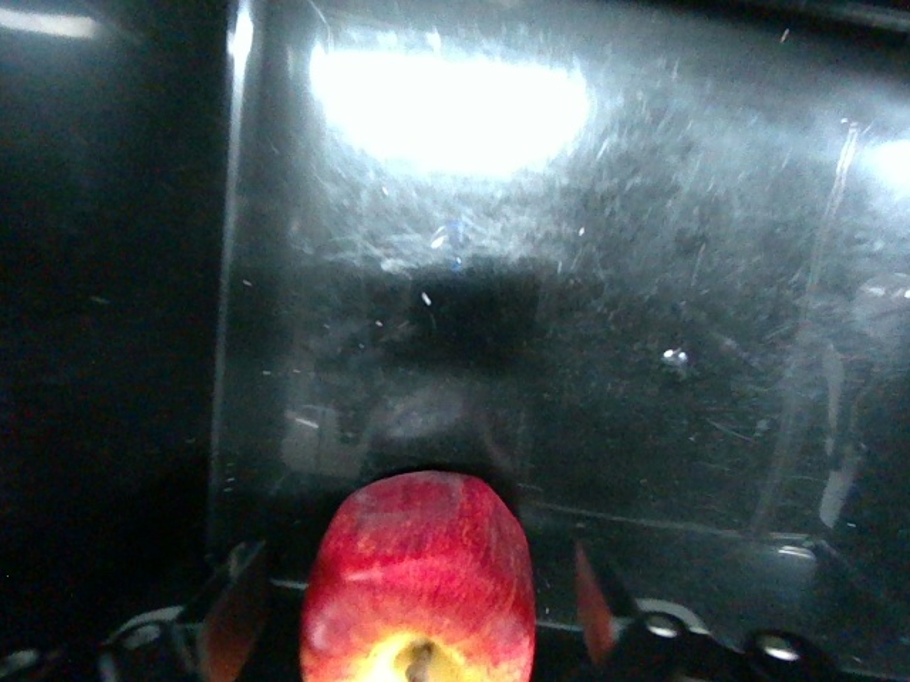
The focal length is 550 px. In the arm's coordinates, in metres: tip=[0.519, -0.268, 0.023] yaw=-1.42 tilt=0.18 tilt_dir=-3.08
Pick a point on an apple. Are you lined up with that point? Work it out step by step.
Apple: pixel (418, 583)
Where the gripper would land: (424, 555)
Error right in the image ≈ 0.001 m
Error up in the image ≈ 0.010 m (measured in the arm's xy plane; from this camera angle, the point appears below the landing spot)
Image right, in the arm's axes = (cos(yaw), sin(yaw)) = (cos(-1.42), sin(-1.42)) = (0.150, -0.989)
Image up, in the arm's axes = (-sin(yaw), cos(yaw)) = (0.989, 0.150)
Move = error right · image right + error up · image up = 0.001 · (0.150, -0.989) + 0.010 · (0.989, 0.150) = (0.010, 0.001) m
Goal = tip + move = (0.519, -0.268) + (0.010, 0.001) = (0.529, -0.267) m
Distance to move = √(0.010² + 0.001²) = 0.010 m
Lined up (within 0.02 m)? 0.010 < 0.02, so yes
